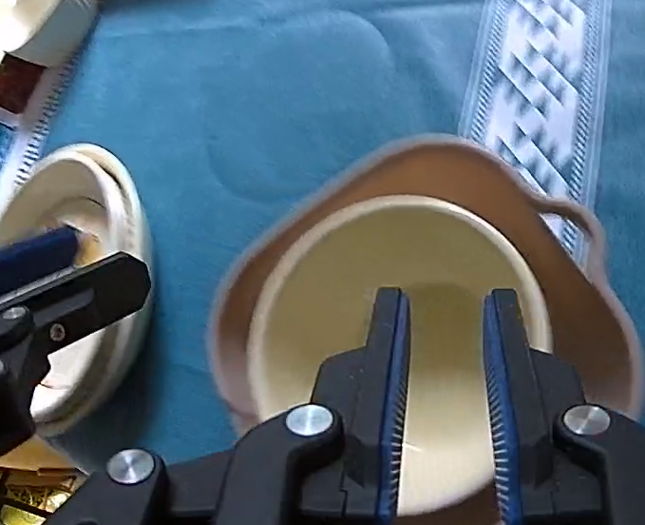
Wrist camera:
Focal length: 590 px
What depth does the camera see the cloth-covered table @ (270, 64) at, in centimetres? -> 36.9
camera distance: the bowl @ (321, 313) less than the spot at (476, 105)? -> Yes.
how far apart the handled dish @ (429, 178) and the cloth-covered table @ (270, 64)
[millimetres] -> 192
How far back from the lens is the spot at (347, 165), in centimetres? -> 31.8
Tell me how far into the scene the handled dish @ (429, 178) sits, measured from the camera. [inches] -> 8.8
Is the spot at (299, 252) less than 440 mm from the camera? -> Yes.
